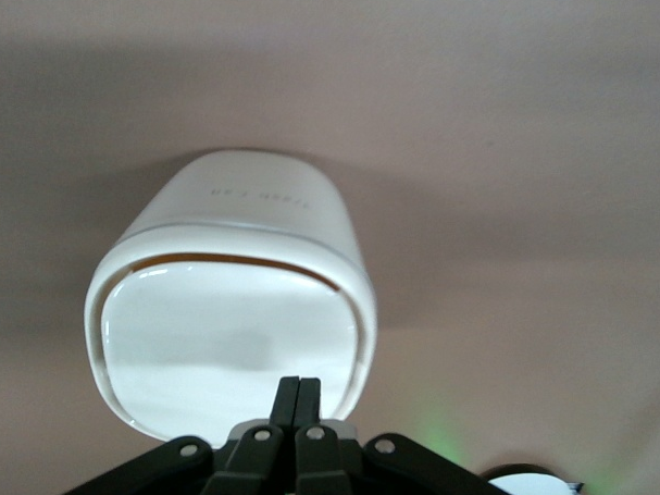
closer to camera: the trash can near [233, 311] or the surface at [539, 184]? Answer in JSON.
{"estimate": "trash can near [233, 311]"}

